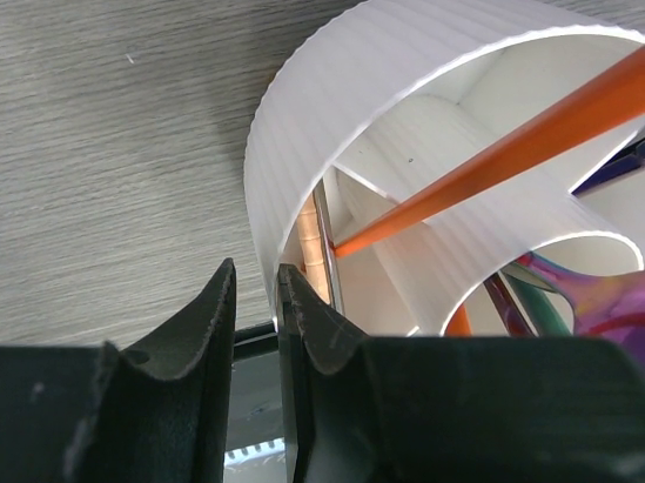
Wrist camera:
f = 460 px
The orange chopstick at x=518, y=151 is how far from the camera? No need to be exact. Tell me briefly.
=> Around 92 mm.
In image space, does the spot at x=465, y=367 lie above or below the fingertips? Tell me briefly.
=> The spot at x=465, y=367 appears below the fingertips in the image.
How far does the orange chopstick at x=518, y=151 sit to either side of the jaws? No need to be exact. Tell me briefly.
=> Looks like 53 mm to the right.
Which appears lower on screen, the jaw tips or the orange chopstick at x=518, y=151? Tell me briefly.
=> In the camera image, the jaw tips appear lower than the orange chopstick at x=518, y=151.
